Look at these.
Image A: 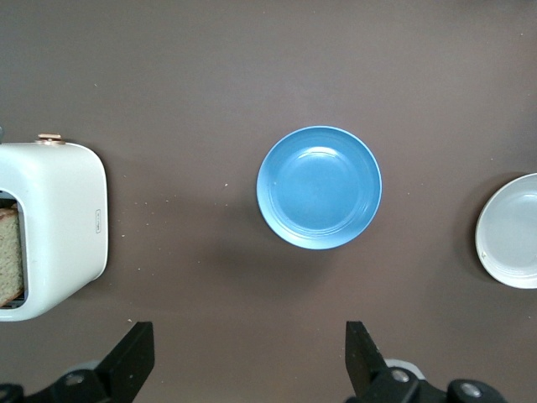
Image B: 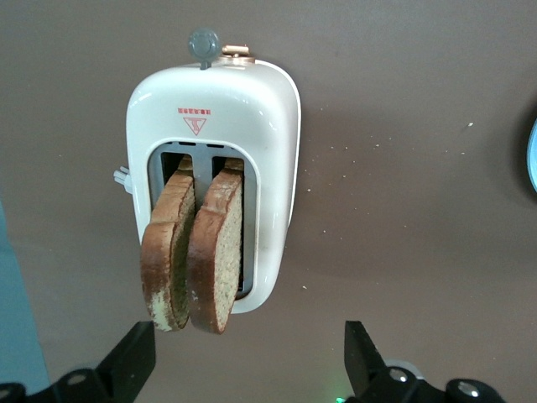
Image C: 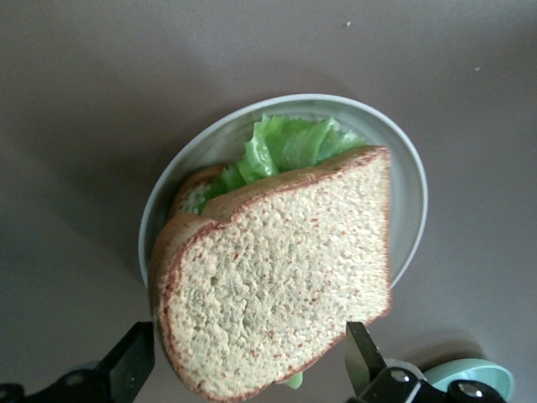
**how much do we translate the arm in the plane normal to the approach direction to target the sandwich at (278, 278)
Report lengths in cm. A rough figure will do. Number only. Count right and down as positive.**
[+1, -3]

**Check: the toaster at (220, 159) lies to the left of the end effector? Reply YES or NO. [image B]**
YES

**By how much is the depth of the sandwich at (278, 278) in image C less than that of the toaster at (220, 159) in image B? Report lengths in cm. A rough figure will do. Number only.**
11

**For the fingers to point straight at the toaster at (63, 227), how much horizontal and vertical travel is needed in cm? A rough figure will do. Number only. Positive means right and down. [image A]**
[-26, -1]

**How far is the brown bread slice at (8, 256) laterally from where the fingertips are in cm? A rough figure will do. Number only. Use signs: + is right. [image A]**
-30

